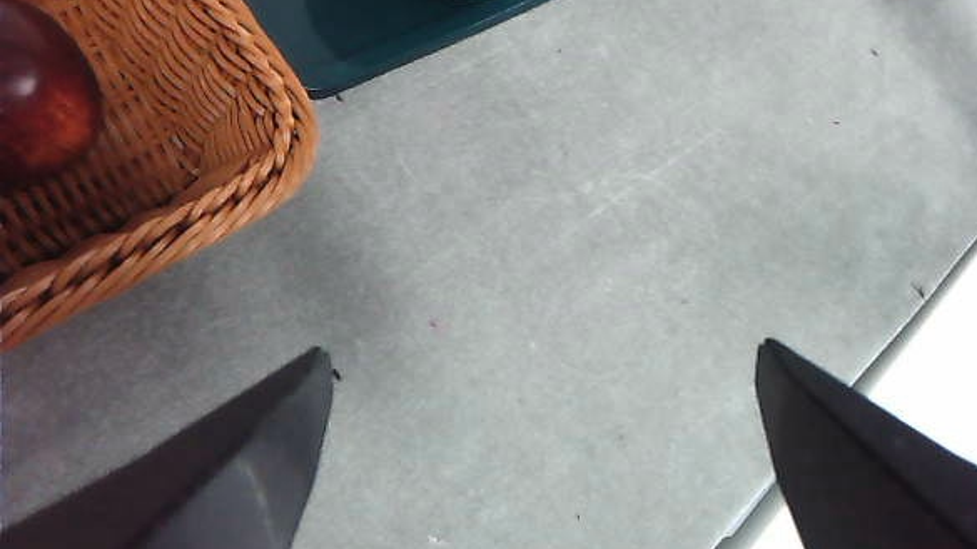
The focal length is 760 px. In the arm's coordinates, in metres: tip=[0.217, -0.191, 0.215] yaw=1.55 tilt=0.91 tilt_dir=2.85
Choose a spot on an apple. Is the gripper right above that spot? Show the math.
Apple: at (50, 90)
Where the gripper would land: (380, 502)
Error right in the picture ≈ -0.123 m
Error up in the picture ≈ 0.106 m
Picture right, in the arm's axes = (cos(yaw), sin(yaw)) = (cos(1.55), sin(1.55)) = (0.021, 1.000)
Picture up, in the arm's axes = (-sin(yaw), cos(yaw)) = (-1.000, 0.021)
Move = error right × picture right + error up × picture up = -0.123 × (0.021, 1.000) + 0.106 × (-1.000, 0.021) = (-0.109, -0.121) m
Goal = tip + move = (0.217, -0.191) + (-0.109, -0.121) = (0.108, -0.312) m
Distance to move = √((-0.109)² + (-0.121)²) = 0.163 m
Lined up (within 0.02 m)? 0.163 ≥ 0.02, so no
